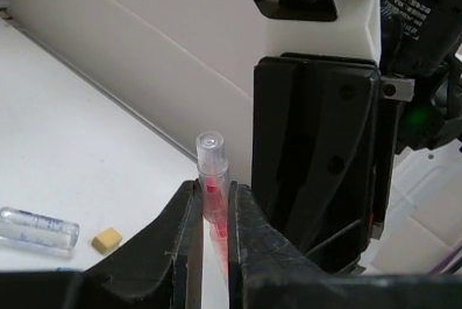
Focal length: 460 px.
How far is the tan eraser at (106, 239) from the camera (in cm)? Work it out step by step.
Physical size ≈ 3.5 cm
Edges: (96, 250), (117, 230)
Size in pixels = √((117 - 96)² + (250 - 230)²) = 29 px
Depth = focal length × physical size / size in pixels = 460 × 3.5 / 29 = 55.5 cm
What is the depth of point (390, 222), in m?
0.556
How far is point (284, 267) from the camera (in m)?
0.080
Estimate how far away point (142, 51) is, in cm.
90.8
